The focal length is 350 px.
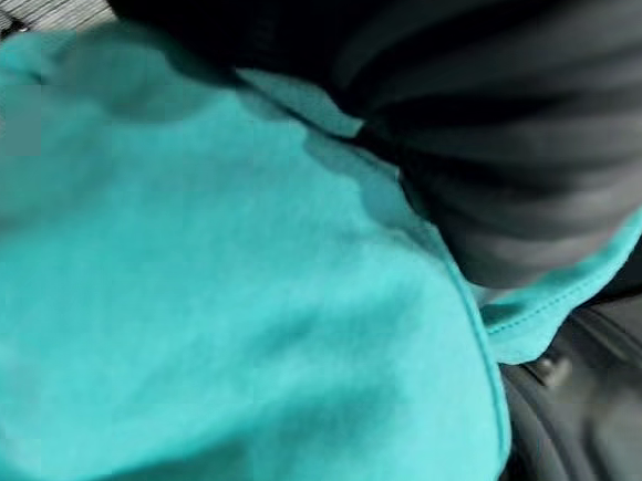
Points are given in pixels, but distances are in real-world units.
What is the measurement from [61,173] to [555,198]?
0.301ft

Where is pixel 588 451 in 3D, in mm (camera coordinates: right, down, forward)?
(138, 109, 167)

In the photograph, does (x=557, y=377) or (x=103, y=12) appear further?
(x=103, y=12)

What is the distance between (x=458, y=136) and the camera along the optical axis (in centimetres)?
5.8

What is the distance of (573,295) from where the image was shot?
0.089 m

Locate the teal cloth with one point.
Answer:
[214, 344]

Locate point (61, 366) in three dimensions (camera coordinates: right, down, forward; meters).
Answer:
(-0.048, 0.023, 0.064)

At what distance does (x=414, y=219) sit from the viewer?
0.246ft

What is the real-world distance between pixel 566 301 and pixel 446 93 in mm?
71

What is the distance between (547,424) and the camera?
185 millimetres

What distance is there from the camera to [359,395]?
6.7 centimetres

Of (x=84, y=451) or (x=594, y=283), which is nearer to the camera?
(x=84, y=451)

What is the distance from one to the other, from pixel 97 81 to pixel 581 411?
0.254 m

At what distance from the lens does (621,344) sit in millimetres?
198

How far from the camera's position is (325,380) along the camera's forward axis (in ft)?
0.220

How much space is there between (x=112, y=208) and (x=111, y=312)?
0.067ft

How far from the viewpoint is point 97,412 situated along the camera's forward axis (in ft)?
0.210

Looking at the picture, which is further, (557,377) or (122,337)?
(557,377)
